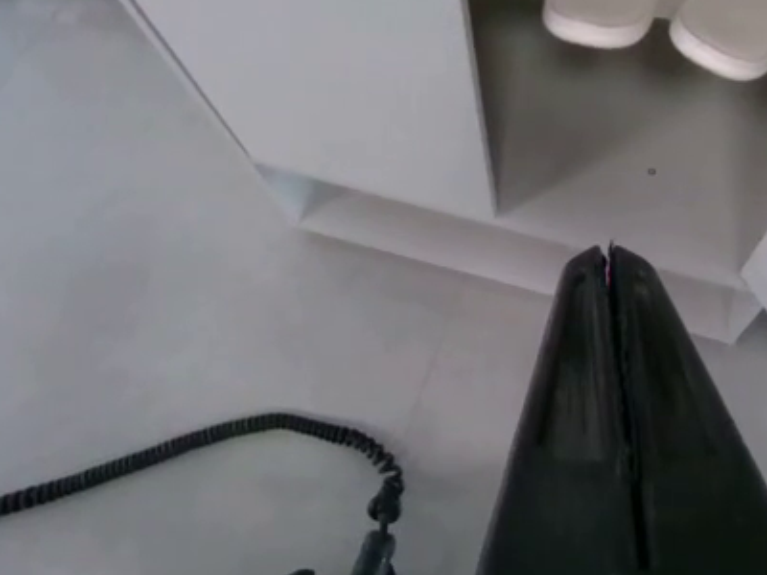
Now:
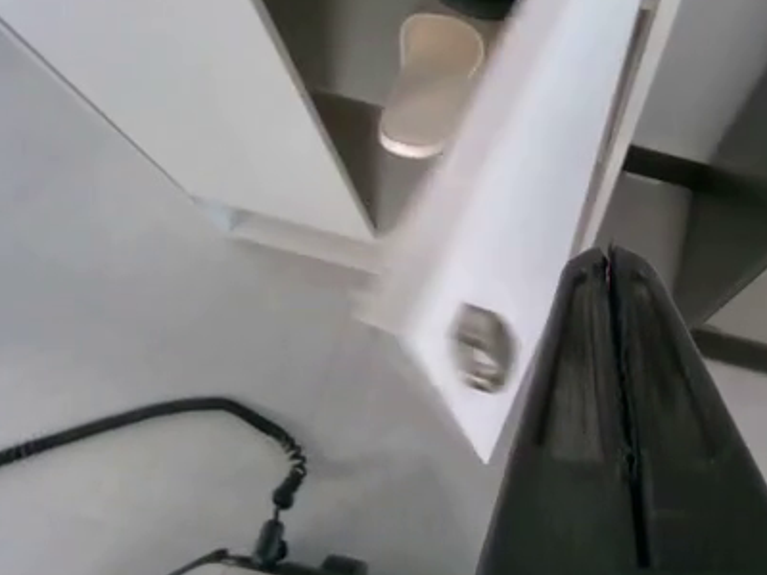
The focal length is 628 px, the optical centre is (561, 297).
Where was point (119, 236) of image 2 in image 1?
[170, 227]
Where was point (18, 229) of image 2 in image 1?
[56, 217]
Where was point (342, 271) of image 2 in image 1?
[436, 271]
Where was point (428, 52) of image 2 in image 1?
out of view
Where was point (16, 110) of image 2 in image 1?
[72, 88]
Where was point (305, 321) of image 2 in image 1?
[388, 332]
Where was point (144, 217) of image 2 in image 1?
[202, 205]
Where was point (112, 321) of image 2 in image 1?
[151, 327]
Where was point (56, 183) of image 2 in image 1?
[106, 166]
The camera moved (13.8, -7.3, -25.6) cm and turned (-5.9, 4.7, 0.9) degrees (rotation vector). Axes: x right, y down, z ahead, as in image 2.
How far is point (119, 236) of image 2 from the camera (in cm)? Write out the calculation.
Match in image 1: (170, 227)
Lens distortion: small
Without the rotation = (170, 227) rotated by (5.9, -4.7, -0.9) degrees = (85, 162)
Shift in y = 162 - 236 = -74 px
Pixels from centre = 162 - 297 = -135 px
Depth = (focal length * move down - pixels from centre * move ahead) / shift = (628 * (-7.3) - (-135) * (-25.6)) / (-74) = (-4584.4 - 3456) / (-74) = -8040.4 / (-74) = 108.7 cm
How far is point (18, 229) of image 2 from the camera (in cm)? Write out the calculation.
Match in image 1: (56, 217)
Lens distortion: small
Without the rotation = (56, 217) rotated by (5.9, -4.7, -0.9) degrees = (-48, 151)
Shift in y = 151 - 229 = -78 px
Pixels from centre = 151 - 297 = -146 px
Depth = (focal length * move down - pixels from centre * move ahead) / shift = (628 * (-7.3) - (-146) * (-25.6)) / (-78) = (-4584.4 - 3737.6) / (-78) = -8322 / (-78) = 106.7 cm
